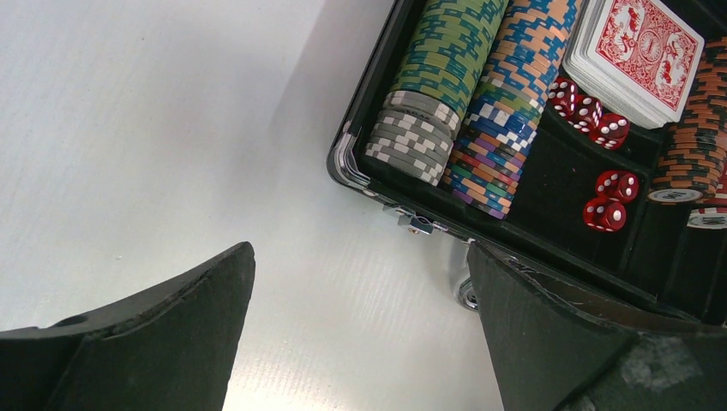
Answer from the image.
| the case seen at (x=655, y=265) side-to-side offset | right by 20 centimetres |
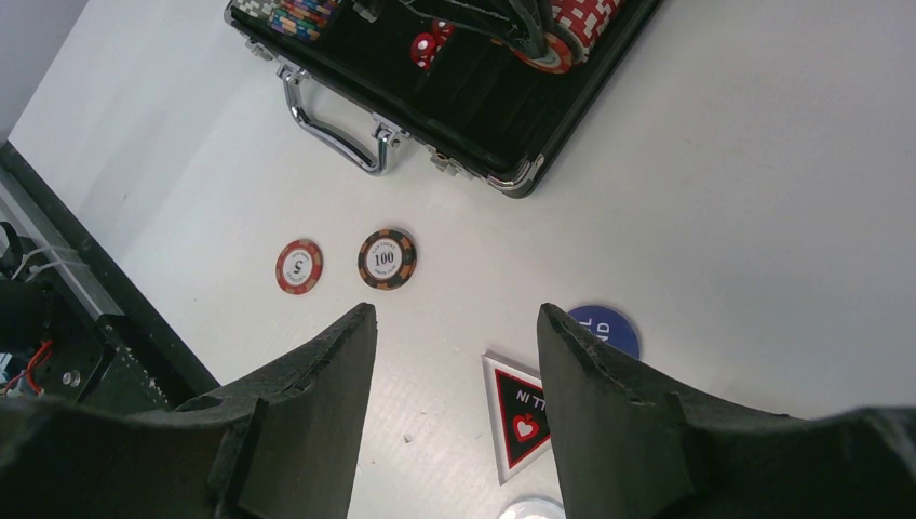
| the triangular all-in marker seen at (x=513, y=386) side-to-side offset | right by 3 centimetres |
